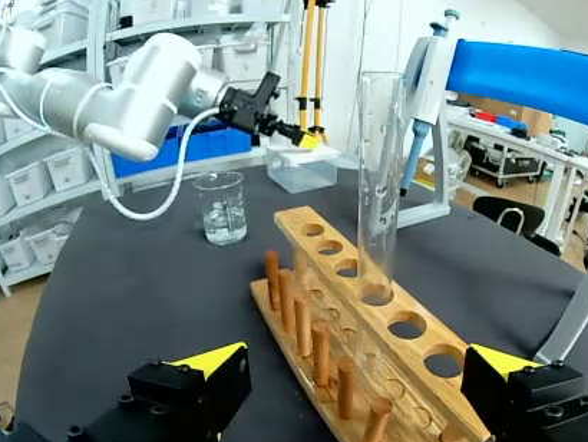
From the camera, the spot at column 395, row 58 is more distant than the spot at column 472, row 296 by 2196 mm.
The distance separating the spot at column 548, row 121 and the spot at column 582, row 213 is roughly 1163 mm.
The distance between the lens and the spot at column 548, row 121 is 2446 mm.
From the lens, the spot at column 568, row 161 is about 1090 mm away.
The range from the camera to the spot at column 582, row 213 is 2204 mm.
